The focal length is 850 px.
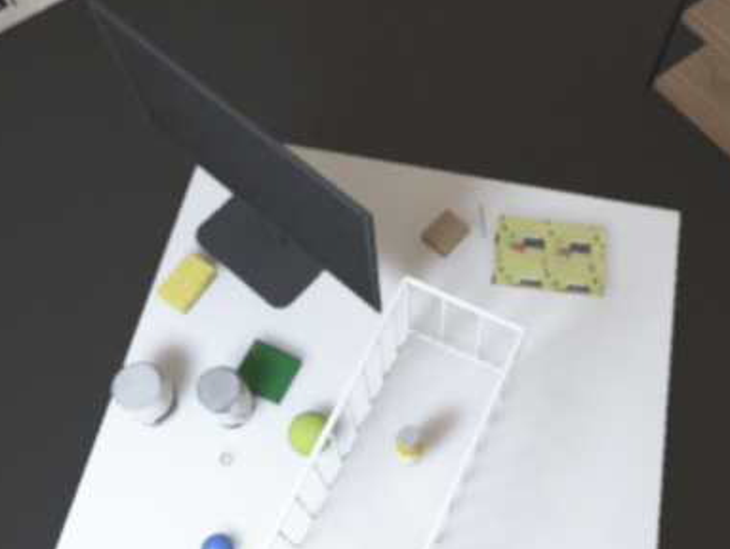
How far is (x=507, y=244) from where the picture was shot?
142.6 cm

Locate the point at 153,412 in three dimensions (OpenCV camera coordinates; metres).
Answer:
(-0.309, 0.201, 1.282)

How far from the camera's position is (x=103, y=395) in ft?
7.035

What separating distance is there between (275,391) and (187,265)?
264 mm

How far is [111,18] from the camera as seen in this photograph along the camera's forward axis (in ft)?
3.764

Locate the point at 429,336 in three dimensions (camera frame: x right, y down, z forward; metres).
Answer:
(0.105, 0.099, 1.375)

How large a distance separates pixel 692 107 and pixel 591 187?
40.7cm

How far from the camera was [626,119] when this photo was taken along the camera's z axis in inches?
93.61

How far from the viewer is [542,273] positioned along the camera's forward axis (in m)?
1.402

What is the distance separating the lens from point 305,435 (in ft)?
4.169

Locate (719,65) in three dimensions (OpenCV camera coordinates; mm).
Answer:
(1013, -595, 2354)

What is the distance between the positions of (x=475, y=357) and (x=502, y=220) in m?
0.253

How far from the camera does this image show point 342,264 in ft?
4.047

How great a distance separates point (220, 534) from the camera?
124.8cm

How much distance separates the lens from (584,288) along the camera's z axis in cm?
138.7

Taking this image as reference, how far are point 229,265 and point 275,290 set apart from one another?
9.2 centimetres

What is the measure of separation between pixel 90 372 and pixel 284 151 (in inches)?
52.01

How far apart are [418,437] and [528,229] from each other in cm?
43.1
